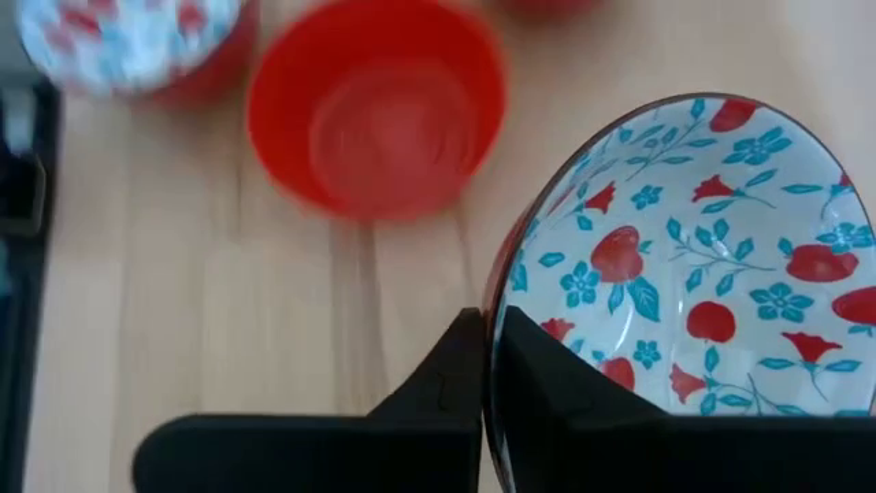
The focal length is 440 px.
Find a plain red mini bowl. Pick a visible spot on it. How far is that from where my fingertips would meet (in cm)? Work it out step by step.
Where the fingertips would meet: pixel (483, 324), depth ~ 10.9 cm
Plain red mini bowl: pixel (375, 114), depth ~ 24.3 cm
Ahead = object depth - fingertip depth = 24.3 - 10.9 = 13.4 cm
Right of the fingertips ~ -4.6 cm
Down from the fingertips ~ -9.2 cm
Total distance = sqrt(ahead**2 + right**2 + down**2) = sqrt(13.4**2 + (-4.6)**2 + (-9.2)**2) = 16.9 cm
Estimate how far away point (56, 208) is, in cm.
24.9
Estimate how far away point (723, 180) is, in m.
0.141
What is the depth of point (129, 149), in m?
0.254
